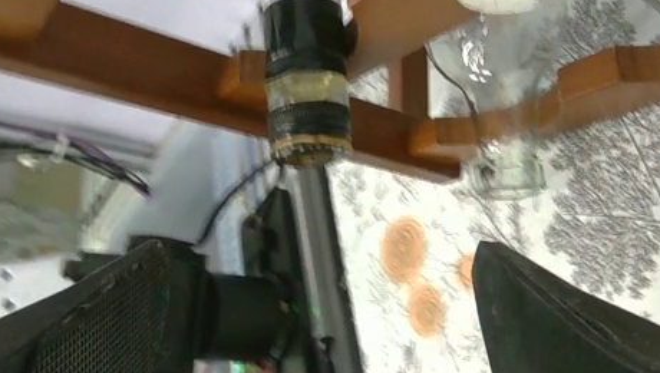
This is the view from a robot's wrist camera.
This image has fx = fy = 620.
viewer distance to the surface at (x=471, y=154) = 319 mm
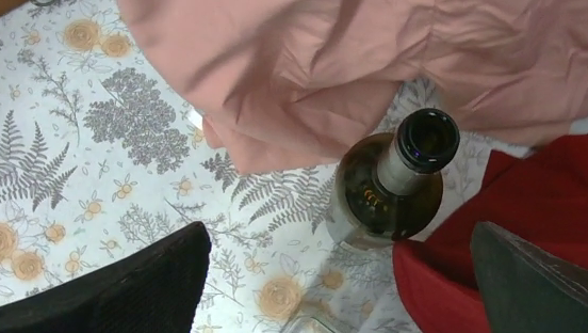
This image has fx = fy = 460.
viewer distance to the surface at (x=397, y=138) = 212 mm
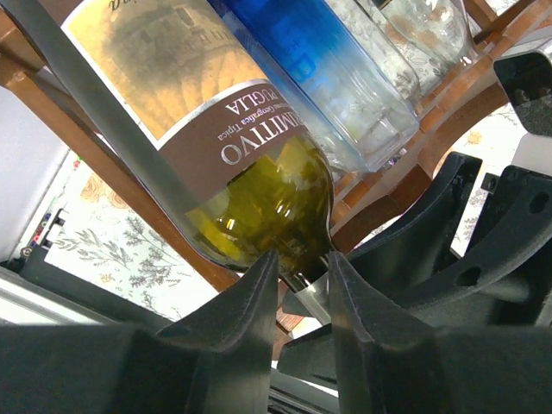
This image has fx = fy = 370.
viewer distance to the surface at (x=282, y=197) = 142 mm
